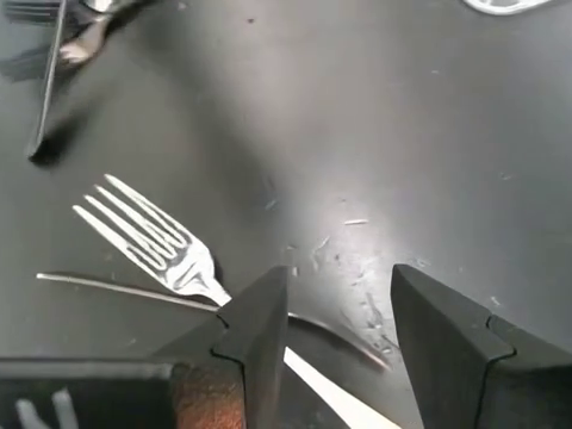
pixel (398, 365) range from camera: 7.0 inches
pixel (453, 186) depth from viewpoint: 7.9 inches
depth of pixel (400, 80): 8.7 inches
closest between pixel (496, 333) and pixel (523, 279): pixel (496, 333)
Distance (pixel (453, 186), pixel (496, 333)): 5.9 inches
depth of pixel (218, 404): 1.8 inches
